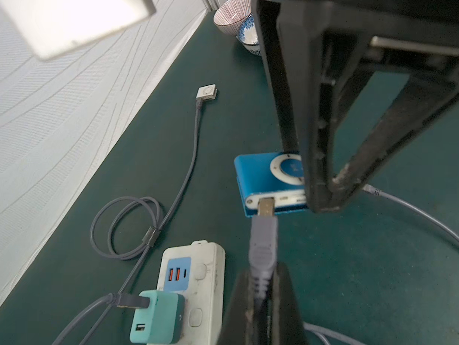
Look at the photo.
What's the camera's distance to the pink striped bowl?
59.7cm

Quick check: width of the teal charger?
4.7cm

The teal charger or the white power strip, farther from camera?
The white power strip

